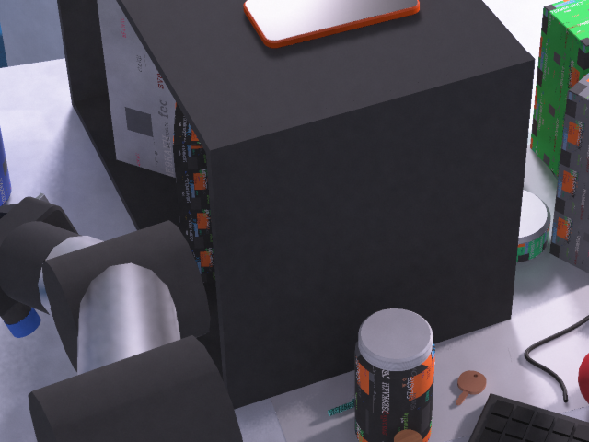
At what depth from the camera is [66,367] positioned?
1581 mm

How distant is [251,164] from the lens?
135.2 cm

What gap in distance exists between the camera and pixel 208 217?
5.203 ft

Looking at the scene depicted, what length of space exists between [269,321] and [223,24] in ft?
0.871

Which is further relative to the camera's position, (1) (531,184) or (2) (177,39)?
(1) (531,184)

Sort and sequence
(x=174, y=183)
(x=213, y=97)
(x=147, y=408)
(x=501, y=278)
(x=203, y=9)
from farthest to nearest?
(x=174, y=183)
(x=501, y=278)
(x=203, y=9)
(x=213, y=97)
(x=147, y=408)

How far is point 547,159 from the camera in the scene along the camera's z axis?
5.826 feet

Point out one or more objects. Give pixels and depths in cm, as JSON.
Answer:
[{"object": "key", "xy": [470, 384], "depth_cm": 154.8}]

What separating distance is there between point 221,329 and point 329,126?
22.5 cm

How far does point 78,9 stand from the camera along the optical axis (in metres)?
1.786

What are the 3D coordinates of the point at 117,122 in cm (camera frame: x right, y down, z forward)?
(-18.6, -10.3, 174.8)

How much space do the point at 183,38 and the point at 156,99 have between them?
26.7 centimetres

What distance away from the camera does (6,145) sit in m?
1.828

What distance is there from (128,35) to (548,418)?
21.99 inches

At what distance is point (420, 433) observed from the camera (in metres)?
1.473

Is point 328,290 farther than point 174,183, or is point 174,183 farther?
point 174,183

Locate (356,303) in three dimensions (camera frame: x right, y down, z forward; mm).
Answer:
(56, 75, 1511)

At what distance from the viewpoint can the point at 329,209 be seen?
142.0 cm
